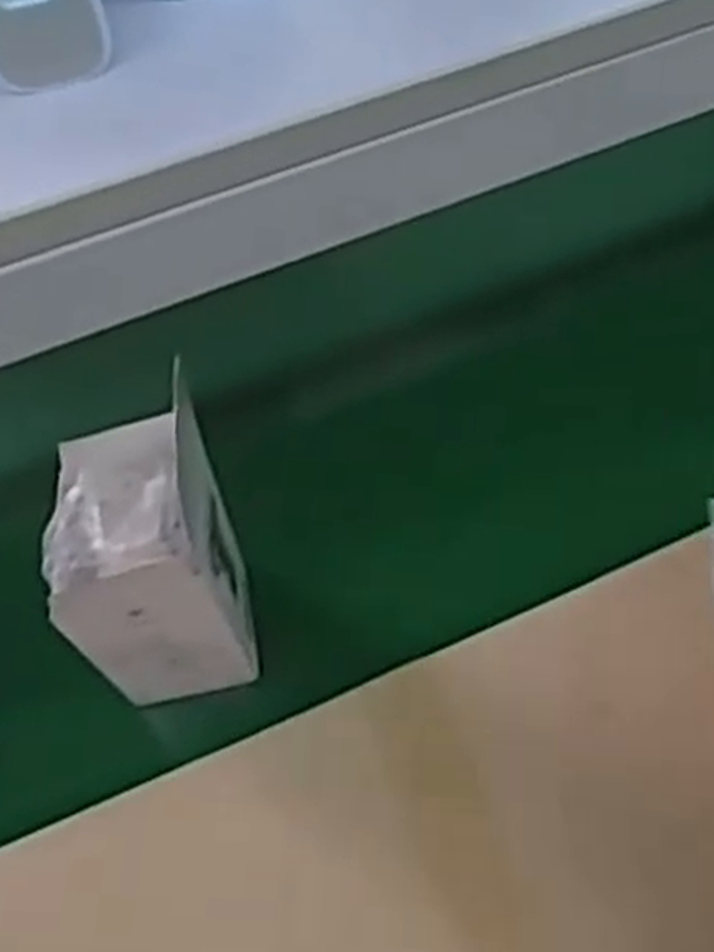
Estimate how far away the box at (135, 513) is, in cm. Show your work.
Endpoints: (179, 362), (137, 706)
Real span ≈ 17.9 cm
Apparent span = √((179 - 137)² + (706 - 362)²) = 347 px
Focal length ≈ 1200 px
Distance = focal length · real span / apparent span = 1200 · 17.9 / 347 = 61.9 cm
